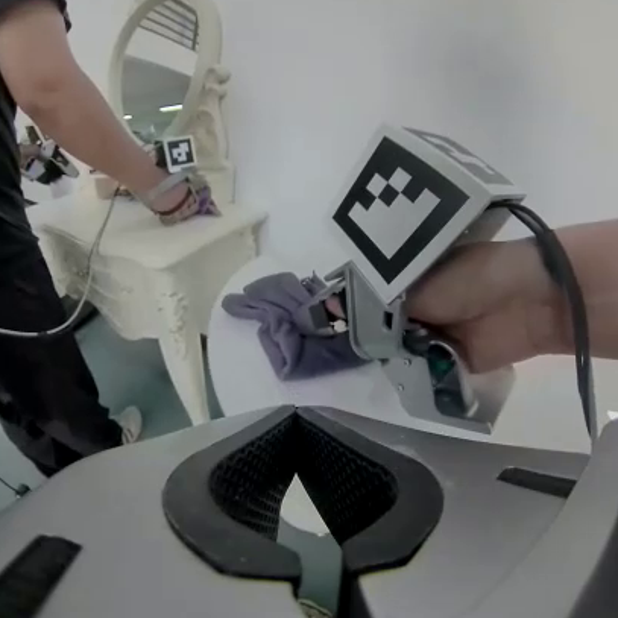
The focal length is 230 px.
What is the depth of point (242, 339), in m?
0.221
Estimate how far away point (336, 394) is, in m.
0.179
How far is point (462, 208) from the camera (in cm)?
8.8
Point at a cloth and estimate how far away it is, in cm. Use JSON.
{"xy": [272, 299], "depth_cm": 22.8}
